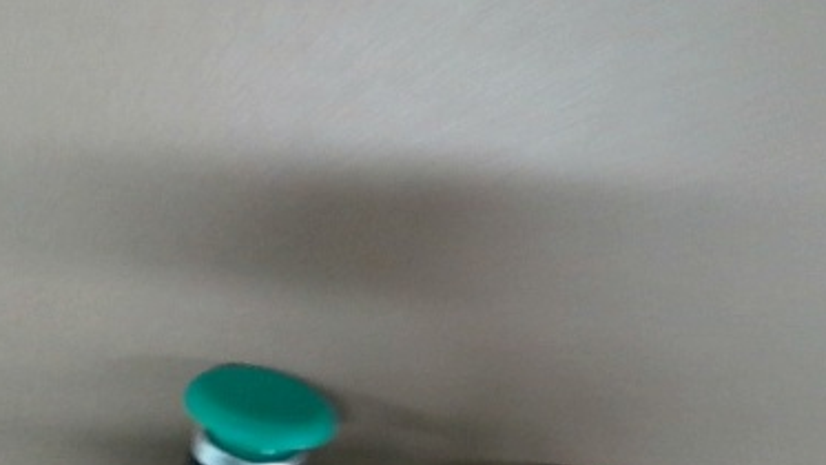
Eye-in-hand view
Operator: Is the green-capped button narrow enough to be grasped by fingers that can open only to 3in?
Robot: Yep
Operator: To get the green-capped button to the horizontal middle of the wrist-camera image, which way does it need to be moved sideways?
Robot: Right
